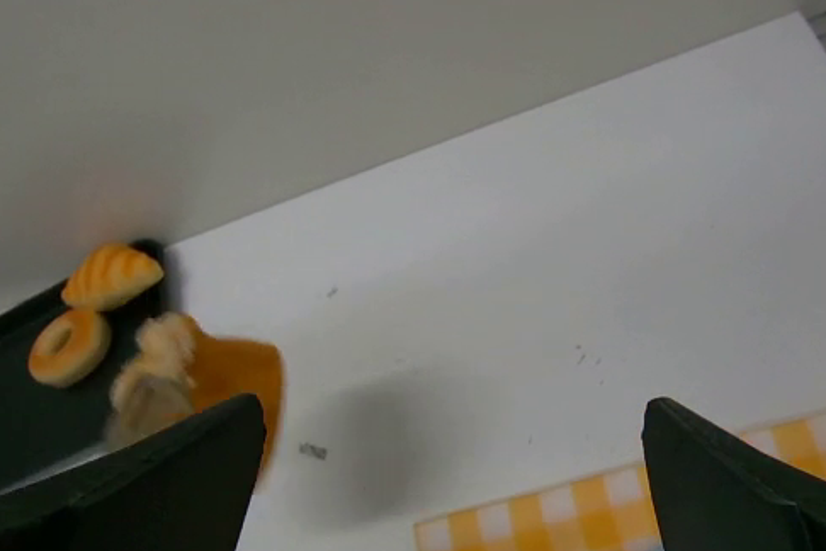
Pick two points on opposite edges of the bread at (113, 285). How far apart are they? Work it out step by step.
True size ≈ 7.1 cm
Edge pixels: (92, 252), (125, 304)
Apparent size = √((125 - 92)² + (304 - 252)²) = 62 px
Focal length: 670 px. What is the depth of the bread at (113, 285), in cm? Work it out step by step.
Depth = focal length × true size / apparent size = 670 × 7.1 / 62 = 76.7 cm
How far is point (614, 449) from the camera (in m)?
0.522
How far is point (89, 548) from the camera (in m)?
0.087
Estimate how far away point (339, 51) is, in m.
0.605
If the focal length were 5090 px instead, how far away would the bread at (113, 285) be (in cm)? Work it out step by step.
Depth = focal length × true size / apparent size = 5090 × 7.1 / 62 = 582.9 cm
